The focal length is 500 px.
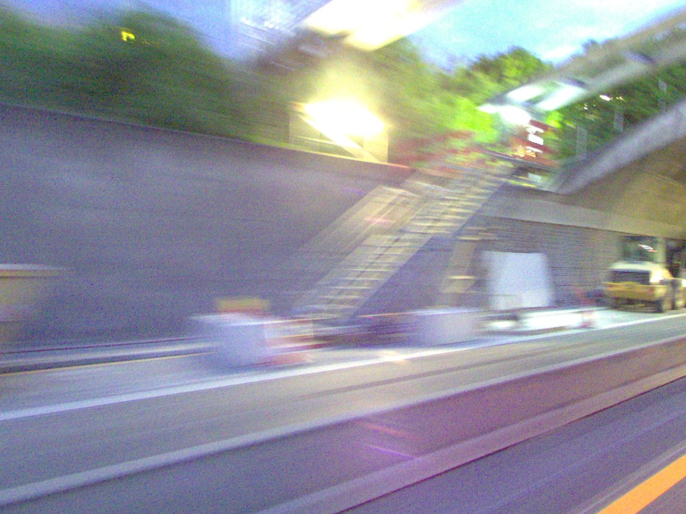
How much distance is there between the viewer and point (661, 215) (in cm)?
2393

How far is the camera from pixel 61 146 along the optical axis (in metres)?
8.56

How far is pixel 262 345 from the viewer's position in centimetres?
757

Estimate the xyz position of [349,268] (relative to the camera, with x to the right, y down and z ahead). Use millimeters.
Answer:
(151, 236, 10791)

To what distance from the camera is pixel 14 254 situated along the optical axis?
27.4 ft

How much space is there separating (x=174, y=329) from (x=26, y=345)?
236 cm

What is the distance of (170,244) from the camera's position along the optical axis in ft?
32.5

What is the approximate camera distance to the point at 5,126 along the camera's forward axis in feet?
26.4

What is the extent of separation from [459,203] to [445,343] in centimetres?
410

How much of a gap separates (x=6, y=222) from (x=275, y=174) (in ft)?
16.3

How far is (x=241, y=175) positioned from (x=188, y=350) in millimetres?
3825

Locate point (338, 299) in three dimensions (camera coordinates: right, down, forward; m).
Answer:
(-0.08, 0.88, 10.62)

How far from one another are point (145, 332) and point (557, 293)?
1511 cm

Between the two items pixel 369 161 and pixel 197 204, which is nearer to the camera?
pixel 197 204

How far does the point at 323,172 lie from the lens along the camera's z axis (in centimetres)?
1176

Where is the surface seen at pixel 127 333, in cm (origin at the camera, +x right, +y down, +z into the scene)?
(-385, 131, 913)

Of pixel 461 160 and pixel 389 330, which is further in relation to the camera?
pixel 461 160

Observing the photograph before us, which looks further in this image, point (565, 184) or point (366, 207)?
point (565, 184)

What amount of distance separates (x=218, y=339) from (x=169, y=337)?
1750 mm

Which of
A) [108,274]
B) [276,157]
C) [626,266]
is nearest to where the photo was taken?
[108,274]

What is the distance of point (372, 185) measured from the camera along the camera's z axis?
1277cm

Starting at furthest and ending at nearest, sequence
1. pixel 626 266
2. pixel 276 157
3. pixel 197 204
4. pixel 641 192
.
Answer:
1. pixel 641 192
2. pixel 626 266
3. pixel 276 157
4. pixel 197 204

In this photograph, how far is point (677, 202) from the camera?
2409cm
